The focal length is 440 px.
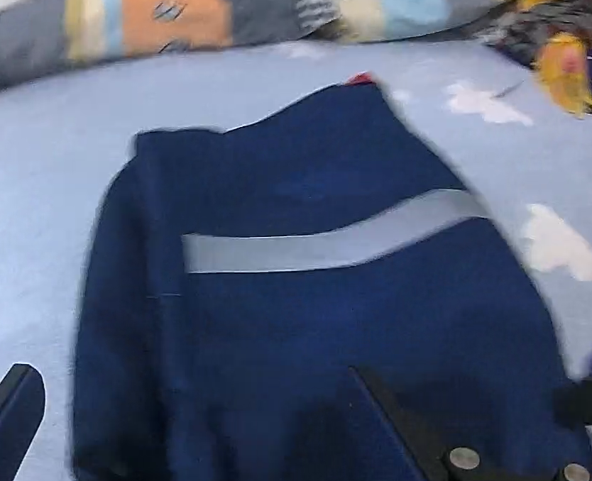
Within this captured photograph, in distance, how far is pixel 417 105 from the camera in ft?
1.635

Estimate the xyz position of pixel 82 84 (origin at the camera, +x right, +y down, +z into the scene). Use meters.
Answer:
(-0.298, -0.231, 0.550)

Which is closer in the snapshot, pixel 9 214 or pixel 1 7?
pixel 9 214

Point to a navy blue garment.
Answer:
(304, 347)

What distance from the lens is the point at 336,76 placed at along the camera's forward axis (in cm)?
56.2

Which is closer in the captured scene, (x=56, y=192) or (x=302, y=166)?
(x=302, y=166)

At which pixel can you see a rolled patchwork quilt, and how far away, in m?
(106, 28), 0.558 m

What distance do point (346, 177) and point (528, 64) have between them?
619 millimetres

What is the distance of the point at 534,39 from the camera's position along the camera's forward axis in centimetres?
63.3

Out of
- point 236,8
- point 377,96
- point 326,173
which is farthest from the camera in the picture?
point 236,8

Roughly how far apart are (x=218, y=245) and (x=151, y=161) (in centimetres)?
7.6

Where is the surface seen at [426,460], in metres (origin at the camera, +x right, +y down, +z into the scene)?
(0.028, 0.042, 0.076)

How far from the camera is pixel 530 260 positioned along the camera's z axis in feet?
1.001

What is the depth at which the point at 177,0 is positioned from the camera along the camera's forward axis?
0.589m

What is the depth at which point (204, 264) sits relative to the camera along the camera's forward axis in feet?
0.681

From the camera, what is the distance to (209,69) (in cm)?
57.9

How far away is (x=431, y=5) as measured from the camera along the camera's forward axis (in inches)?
26.83

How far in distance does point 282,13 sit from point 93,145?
39.7 cm

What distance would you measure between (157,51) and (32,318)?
0.516 m
